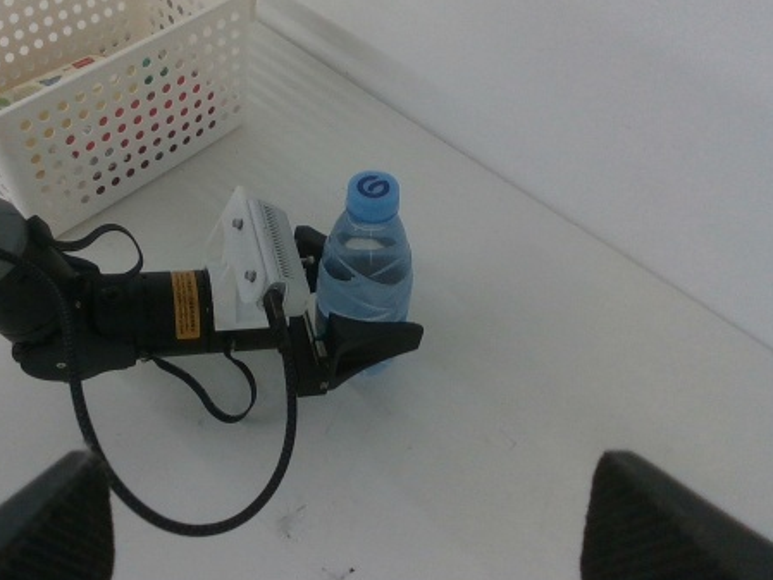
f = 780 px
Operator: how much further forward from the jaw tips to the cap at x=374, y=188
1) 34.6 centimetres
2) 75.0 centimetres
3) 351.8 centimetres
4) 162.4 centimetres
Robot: 1)
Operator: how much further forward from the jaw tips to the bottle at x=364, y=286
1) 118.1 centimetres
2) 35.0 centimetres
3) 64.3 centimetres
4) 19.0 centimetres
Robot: 2)
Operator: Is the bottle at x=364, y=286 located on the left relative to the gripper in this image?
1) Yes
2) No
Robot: 2)
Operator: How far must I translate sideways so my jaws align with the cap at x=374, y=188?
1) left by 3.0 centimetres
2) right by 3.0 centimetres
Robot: 2)
